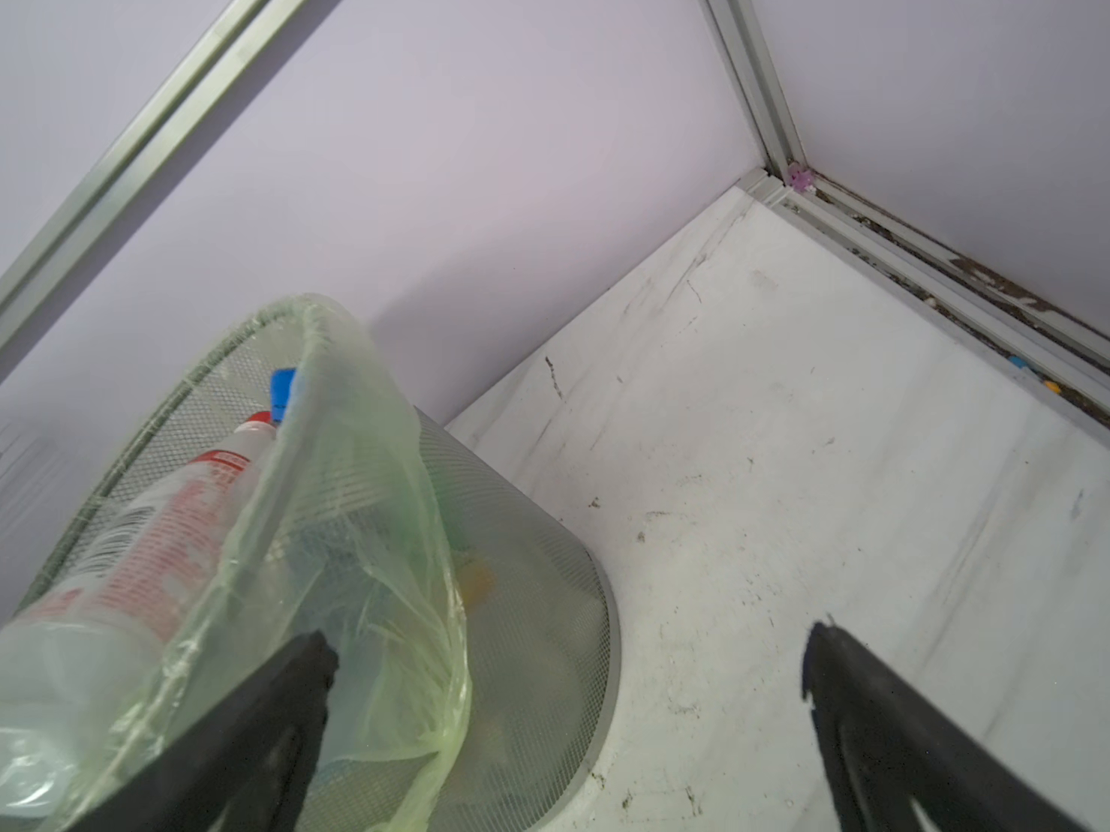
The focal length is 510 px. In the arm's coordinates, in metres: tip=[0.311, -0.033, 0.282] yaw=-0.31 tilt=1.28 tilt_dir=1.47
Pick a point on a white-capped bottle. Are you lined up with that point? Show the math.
White-capped bottle: pixel (27, 705)
Going straight down, the gripper lands at: (872, 799)
Offset right in the image ≈ -0.174 m
Offset up in the image ≈ 0.004 m
Image right, in the arm's axes = (cos(yaw), sin(yaw)) = (cos(-0.31), sin(-0.31)) = (0.952, -0.305)
Image up, in the arm's axes = (-sin(yaw), cos(yaw)) = (0.305, 0.952)
Move = offset right × image right + offset up × image up = -0.174 × (0.952, -0.305) + 0.004 × (0.305, 0.952) = (-0.164, 0.057) m
New position = tip + move = (0.311, -0.033) + (-0.164, 0.057) = (0.147, 0.024) m
Distance to move = √((-0.164)² + 0.057²) = 0.174 m
Lined up (within 0.02 m)? 0.174 ≥ 0.02, so no
